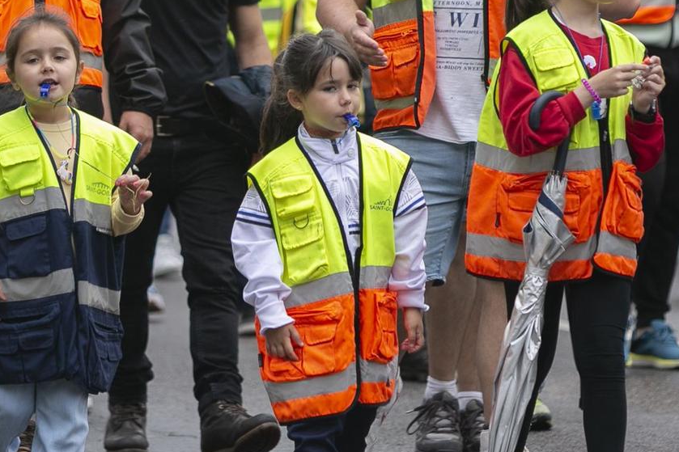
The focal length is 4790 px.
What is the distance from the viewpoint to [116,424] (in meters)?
16.4

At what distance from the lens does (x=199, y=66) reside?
1682 centimetres

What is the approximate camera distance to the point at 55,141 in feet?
44.9

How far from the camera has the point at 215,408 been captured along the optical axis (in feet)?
51.8

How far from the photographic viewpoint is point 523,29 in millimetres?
13753

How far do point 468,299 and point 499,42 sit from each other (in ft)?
3.06

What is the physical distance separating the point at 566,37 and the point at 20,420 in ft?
6.25

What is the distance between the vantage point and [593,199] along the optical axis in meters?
13.6

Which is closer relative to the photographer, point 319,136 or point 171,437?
point 319,136

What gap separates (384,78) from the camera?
15602mm

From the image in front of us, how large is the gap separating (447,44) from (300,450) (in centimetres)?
255

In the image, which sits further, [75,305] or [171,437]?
[171,437]

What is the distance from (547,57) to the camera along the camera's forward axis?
13646 millimetres

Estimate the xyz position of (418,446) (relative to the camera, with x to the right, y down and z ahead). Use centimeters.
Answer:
(26, 73, 1579)

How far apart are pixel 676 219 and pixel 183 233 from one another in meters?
3.36

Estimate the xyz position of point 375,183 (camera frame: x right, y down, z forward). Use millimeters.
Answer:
(101, -121, 13579)

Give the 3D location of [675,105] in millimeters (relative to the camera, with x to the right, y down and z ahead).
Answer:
(1343, -482, 19158)

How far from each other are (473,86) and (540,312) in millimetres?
2202

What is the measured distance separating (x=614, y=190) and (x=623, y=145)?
0.69ft

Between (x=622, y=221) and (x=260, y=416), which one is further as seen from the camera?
(x=260, y=416)

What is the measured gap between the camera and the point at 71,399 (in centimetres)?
1350
